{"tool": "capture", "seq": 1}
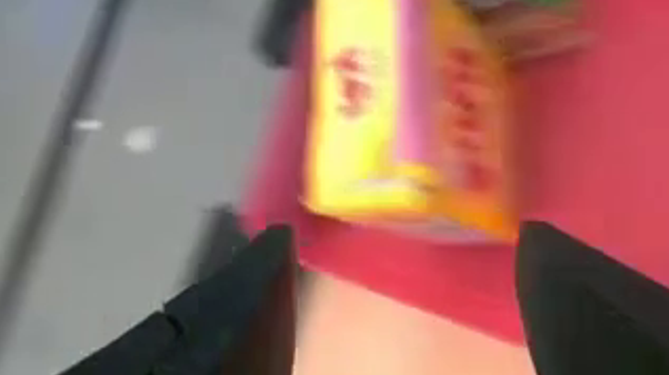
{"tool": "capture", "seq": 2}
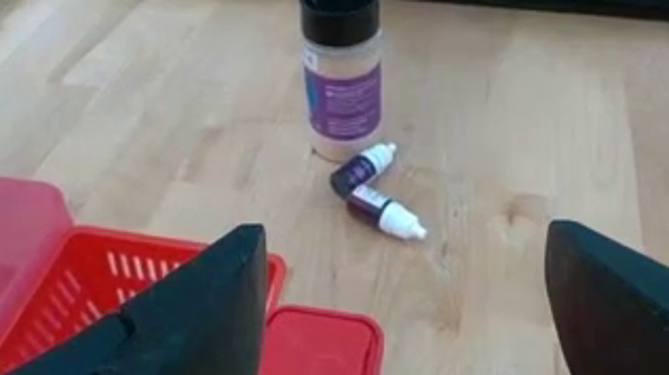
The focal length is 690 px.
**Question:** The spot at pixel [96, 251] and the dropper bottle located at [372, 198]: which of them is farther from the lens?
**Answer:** dropper bottle located at [372, 198]

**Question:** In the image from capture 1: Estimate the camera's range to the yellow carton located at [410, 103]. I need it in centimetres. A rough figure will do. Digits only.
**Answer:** 19

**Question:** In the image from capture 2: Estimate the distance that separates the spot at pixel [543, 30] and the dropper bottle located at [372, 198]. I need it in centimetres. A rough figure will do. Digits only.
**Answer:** 23

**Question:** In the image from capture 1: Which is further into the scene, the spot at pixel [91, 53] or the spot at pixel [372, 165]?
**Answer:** spot at pixel [91, 53]

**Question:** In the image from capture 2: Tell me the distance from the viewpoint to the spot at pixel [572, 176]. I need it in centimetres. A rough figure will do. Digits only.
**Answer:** 42

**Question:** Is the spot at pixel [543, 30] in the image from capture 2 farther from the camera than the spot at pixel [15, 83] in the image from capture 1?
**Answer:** No.

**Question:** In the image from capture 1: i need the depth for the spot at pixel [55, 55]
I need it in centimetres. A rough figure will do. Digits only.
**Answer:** 171

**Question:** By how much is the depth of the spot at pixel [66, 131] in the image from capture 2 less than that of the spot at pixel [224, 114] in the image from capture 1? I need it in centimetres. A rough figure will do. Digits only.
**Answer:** 97

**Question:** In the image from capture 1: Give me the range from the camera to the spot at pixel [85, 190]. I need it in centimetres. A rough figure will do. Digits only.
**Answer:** 158

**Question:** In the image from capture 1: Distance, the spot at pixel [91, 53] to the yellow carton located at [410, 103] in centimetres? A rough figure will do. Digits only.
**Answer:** 162

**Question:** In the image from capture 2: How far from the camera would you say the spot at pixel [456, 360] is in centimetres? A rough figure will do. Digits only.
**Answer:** 34

